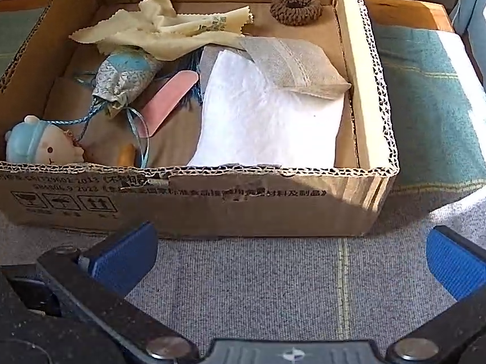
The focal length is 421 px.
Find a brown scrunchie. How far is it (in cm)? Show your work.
Position in the image: (296, 6)
Edge pixels: (269, 9), (322, 9)
Apparent size = 322 - 269 = 53 px
Physical size ~ 4.8 cm
Depth = focal length * physical size / apparent size = 421 * 4.8 / 53 = 38.1 cm
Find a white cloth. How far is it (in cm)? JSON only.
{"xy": [273, 114], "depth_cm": 28.3}
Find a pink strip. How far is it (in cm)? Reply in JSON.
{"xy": [167, 95], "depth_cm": 29.9}
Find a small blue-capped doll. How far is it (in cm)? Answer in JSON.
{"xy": [43, 140], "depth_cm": 22.7}
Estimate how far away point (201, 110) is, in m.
0.30
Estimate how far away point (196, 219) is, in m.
0.23
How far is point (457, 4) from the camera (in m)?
1.05
